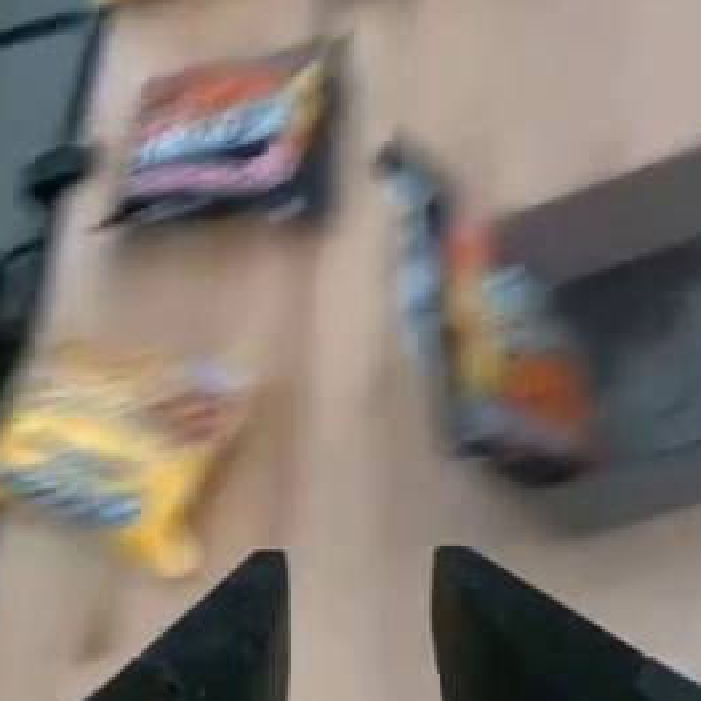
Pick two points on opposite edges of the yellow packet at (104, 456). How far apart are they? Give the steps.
Physical span ≈ 9.4 cm
Edges: (80, 523), (143, 352)
Apparent span = √((143 - 80)² + (523 - 352)²) = 182 px
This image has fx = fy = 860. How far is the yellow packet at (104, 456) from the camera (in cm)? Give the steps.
Depth = focal length · physical span / apparent span = 860 · 9.4 / 182 = 44.4 cm
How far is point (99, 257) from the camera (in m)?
0.535
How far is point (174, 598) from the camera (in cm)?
42.0
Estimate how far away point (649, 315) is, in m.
0.388
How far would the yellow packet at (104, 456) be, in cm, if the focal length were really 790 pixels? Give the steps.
Depth = focal length · physical span / apparent span = 790 · 9.4 / 182 = 40.8 cm
